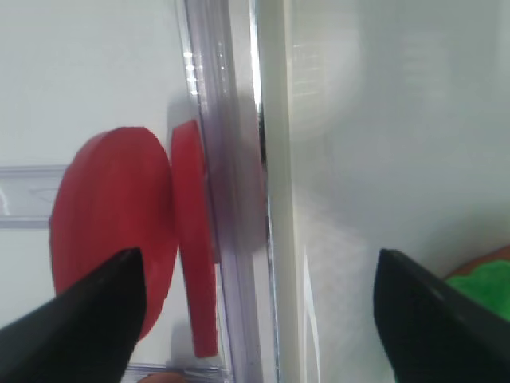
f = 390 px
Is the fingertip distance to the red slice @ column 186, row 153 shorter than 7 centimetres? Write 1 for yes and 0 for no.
1

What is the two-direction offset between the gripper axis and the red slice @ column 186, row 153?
2.2 centimetres to the left, 3.2 centimetres up

